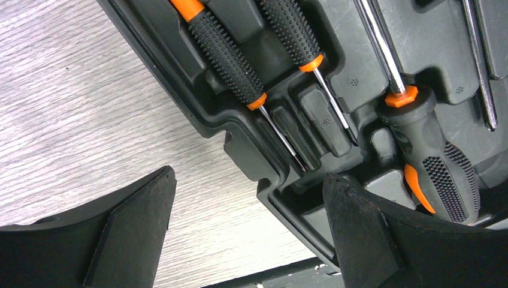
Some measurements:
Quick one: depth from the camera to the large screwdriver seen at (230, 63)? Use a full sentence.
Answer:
From the lens, the large screwdriver seen at (230, 63) is about 10.9 cm away.
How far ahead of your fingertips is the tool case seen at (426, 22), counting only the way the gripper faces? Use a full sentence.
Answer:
Projected onto the approach axis, the distance from the fingertips to the tool case comes to 2.4 cm.
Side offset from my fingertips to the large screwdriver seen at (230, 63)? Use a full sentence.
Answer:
Centering the tool tip on the large screwdriver seen at (230, 63) calls for a sideways translation of 0.7 cm left.
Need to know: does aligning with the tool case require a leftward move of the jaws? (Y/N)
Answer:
N.
